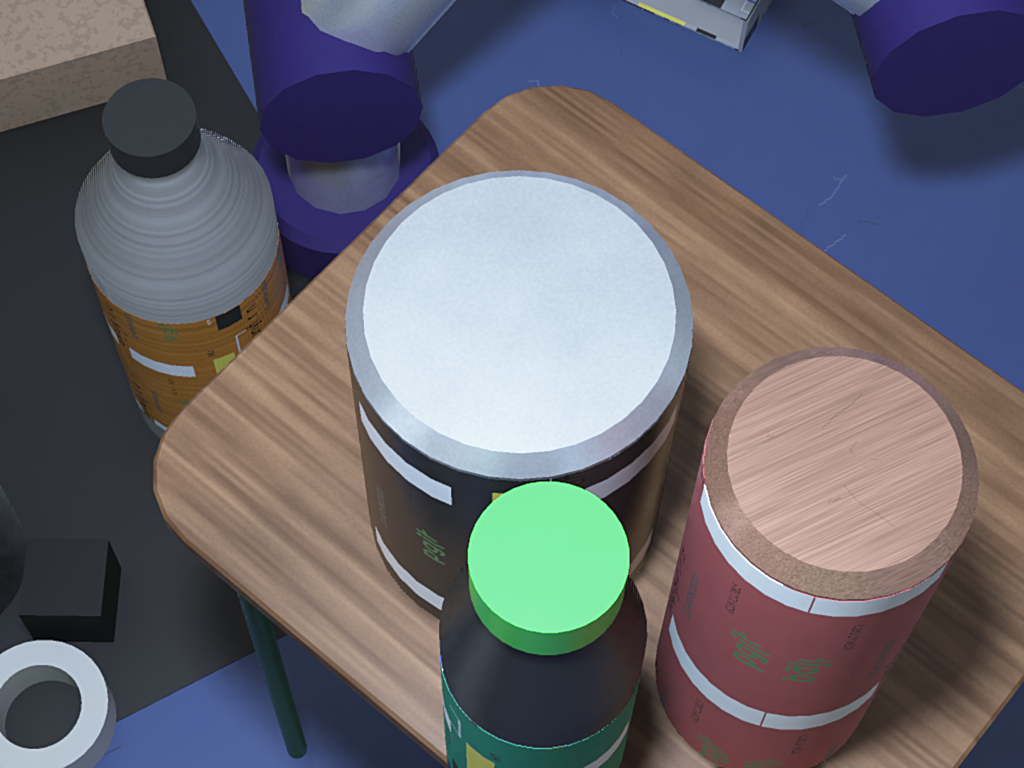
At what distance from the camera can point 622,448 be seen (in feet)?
1.379

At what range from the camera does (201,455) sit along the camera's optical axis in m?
0.534

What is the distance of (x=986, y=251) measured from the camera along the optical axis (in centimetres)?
85.8

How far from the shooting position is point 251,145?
2.874 ft

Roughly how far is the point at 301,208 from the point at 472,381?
41.3cm

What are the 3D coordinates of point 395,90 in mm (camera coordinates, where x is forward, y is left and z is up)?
(732, 42, 105)

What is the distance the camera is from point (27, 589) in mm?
755

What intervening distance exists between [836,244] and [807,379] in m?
0.472

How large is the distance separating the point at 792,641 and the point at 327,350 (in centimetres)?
18.7

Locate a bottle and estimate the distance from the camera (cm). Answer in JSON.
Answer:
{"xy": [542, 636], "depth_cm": 37.5}

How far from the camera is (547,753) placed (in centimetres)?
42.3

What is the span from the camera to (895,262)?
85.5 centimetres

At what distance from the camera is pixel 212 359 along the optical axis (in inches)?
29.00

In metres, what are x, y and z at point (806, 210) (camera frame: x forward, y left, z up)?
(0.866, -0.125, 0.074)

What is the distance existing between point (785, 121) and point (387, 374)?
1.632 ft

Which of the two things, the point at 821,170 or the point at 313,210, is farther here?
the point at 821,170

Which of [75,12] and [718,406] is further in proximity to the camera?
[75,12]

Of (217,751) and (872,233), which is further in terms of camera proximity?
(872,233)
